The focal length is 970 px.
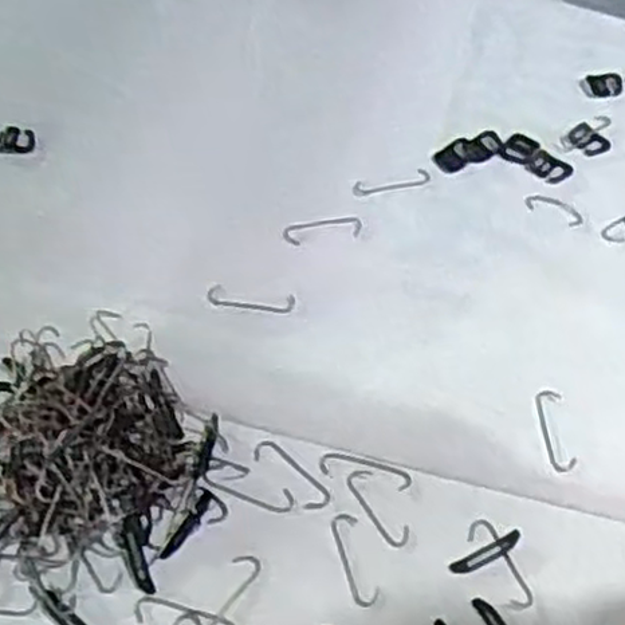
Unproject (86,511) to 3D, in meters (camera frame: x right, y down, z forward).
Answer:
(-0.095, 0.084, 0.417)

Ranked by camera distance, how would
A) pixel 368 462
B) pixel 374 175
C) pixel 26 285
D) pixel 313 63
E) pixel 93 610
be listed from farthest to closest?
1. pixel 313 63
2. pixel 374 175
3. pixel 26 285
4. pixel 368 462
5. pixel 93 610

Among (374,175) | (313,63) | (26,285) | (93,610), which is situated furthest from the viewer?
(313,63)

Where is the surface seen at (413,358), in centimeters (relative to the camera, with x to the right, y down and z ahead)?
(5.0, 2.3, 47.8)

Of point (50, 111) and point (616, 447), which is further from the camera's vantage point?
point (50, 111)

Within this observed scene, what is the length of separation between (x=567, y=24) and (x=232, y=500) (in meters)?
0.413

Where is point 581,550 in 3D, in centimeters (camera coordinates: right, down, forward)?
(11.6, 10.3, 41.9)

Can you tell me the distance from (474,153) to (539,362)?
149mm

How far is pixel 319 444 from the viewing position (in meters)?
0.450

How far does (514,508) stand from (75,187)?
296 mm

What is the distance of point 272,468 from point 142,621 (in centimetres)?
8.5

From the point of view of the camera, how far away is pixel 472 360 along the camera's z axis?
0.479 m

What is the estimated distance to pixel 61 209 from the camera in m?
0.538

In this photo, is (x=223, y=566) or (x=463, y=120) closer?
(x=223, y=566)

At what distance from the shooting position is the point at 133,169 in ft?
1.789

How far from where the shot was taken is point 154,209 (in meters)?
0.527

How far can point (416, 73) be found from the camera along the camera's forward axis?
2.003ft

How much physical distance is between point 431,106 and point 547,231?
0.111m

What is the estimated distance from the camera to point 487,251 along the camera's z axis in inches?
20.53

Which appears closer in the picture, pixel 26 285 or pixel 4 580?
pixel 4 580

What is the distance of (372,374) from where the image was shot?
1.548 ft

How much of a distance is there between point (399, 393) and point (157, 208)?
0.169 meters

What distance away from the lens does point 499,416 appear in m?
0.461
